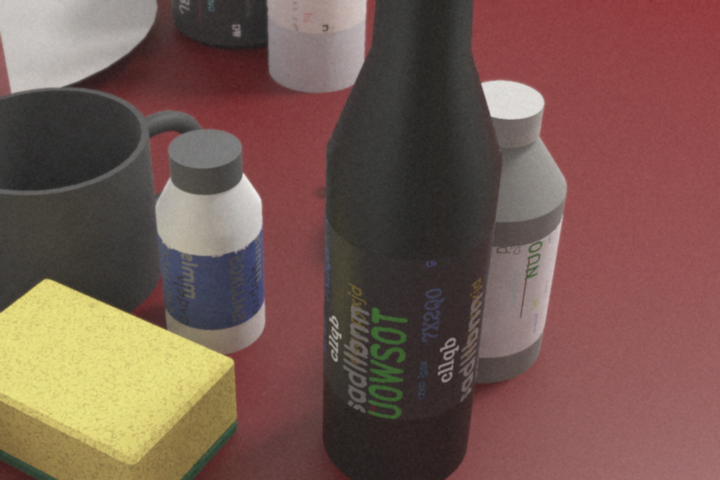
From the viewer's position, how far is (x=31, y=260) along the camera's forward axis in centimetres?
48.3

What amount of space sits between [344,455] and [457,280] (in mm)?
99

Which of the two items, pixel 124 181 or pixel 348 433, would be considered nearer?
pixel 348 433

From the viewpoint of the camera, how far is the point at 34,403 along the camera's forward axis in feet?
1.374

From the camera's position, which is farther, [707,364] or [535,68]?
[535,68]

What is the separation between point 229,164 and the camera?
45.5 centimetres

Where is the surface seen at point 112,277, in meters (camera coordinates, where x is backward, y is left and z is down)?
(-0.504, 0.110, 0.017)

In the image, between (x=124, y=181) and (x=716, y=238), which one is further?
(x=716, y=238)

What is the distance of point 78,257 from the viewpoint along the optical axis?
0.488 m

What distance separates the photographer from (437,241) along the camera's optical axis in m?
0.369

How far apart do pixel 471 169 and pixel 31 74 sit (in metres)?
0.409

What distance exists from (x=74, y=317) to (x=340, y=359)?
118mm

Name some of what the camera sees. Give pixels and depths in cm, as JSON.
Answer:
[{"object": "mug", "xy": [88, 217], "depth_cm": 47.9}]

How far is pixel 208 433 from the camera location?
17.40 inches

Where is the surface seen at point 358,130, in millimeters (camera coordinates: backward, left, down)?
(-361, 0, -35)

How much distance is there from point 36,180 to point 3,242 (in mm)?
84

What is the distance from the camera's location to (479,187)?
0.365 meters

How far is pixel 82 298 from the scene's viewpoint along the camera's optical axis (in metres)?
0.468
